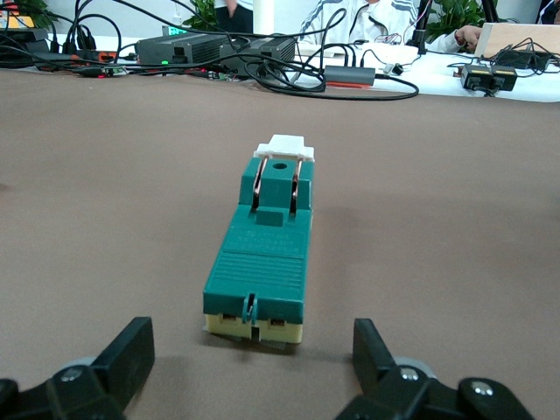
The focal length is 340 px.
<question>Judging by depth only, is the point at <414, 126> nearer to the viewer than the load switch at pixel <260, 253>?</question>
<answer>no</answer>
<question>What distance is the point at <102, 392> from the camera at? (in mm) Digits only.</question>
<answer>98</answer>
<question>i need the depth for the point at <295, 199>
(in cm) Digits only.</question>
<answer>19.8</answer>
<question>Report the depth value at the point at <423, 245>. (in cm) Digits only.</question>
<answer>22.0</answer>
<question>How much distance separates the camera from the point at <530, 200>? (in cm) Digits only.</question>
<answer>27.3</answer>
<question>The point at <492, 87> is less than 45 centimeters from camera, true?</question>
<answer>no</answer>
